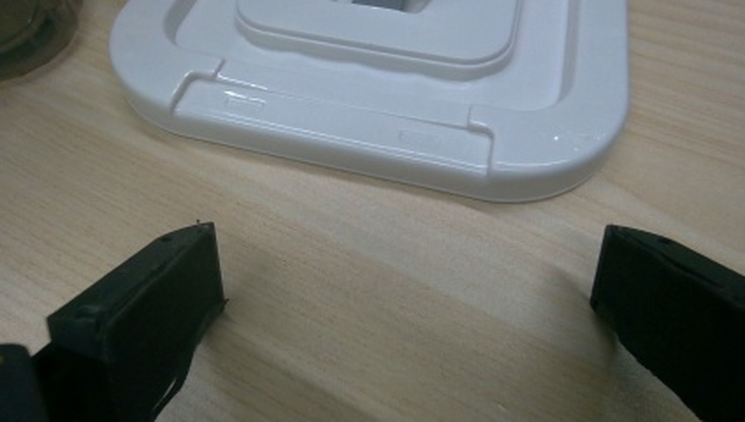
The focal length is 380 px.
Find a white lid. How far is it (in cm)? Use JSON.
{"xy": [378, 80], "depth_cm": 12.4}
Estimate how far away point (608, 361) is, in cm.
9.0
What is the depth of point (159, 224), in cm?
10.8
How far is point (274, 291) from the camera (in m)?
0.099
